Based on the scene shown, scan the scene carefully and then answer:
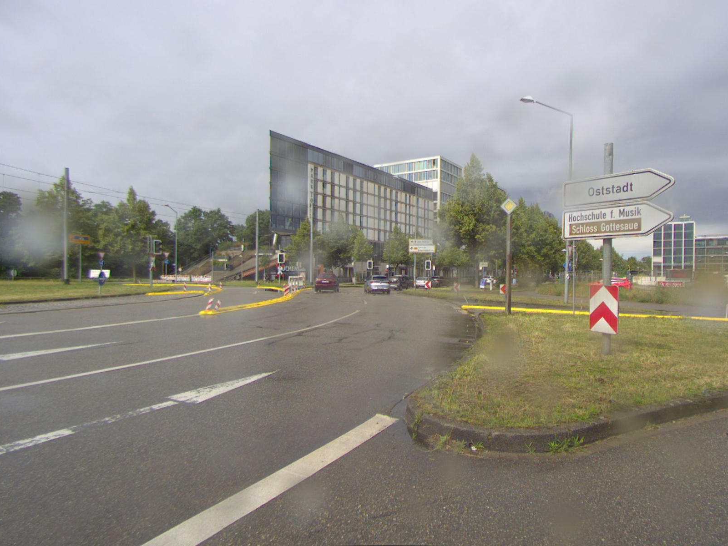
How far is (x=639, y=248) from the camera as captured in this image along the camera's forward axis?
22.7ft

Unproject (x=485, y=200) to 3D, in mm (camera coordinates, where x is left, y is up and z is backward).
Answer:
(-13256, 7544, -47786)

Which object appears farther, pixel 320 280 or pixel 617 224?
pixel 320 280

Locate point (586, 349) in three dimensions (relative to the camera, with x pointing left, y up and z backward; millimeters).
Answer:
(-3787, -1254, -7387)

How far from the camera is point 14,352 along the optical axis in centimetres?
736

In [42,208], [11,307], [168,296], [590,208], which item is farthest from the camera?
[42,208]

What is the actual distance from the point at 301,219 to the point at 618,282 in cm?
7525

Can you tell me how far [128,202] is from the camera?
61646 millimetres

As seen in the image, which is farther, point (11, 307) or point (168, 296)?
point (168, 296)

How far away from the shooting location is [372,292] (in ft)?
112

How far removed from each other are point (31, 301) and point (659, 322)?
61.6ft

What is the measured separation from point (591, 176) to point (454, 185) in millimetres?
44605

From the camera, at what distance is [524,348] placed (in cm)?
743

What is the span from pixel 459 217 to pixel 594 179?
41.4m

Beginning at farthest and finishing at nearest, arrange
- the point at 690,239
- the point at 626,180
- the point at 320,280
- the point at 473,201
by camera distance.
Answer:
the point at 473,201 > the point at 320,280 > the point at 626,180 > the point at 690,239

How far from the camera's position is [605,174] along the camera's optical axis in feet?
23.4

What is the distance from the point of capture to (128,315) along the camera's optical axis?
12.2 meters

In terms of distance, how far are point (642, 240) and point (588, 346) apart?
1.90m

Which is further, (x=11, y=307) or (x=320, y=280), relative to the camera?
(x=320, y=280)

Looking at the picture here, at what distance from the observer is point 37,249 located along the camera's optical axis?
2345 inches

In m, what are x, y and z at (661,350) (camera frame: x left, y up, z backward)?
(-4.92, -1.23, -7.09)

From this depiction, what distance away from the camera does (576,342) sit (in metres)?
7.49

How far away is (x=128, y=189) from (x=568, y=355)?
67425 millimetres
